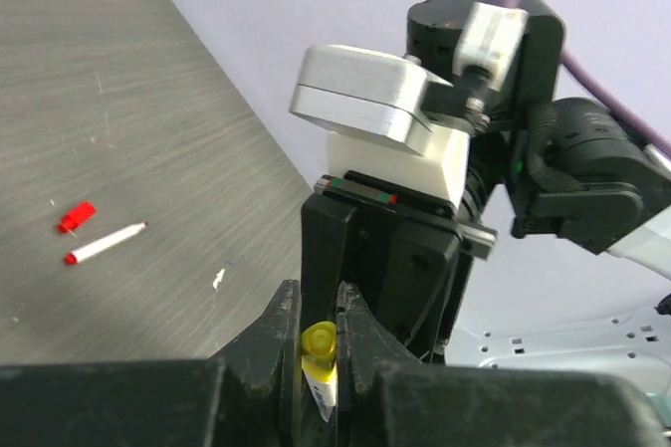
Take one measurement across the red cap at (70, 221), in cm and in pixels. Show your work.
Physical size ≈ 3.4 cm
Edge pixels: (59, 230), (92, 205)
Size in the image = √((92 - 59)² + (230 - 205)²) = 41 px
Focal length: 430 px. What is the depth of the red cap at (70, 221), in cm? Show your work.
Depth = focal length × physical size / size in the image = 430 × 3.4 / 41 = 35.7 cm
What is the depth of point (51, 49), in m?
0.414
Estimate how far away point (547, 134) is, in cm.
21.5
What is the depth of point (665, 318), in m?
0.363
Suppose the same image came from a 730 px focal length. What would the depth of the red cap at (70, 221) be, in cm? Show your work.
Depth = focal length × physical size / size in the image = 730 × 3.4 / 41 = 60.5 cm
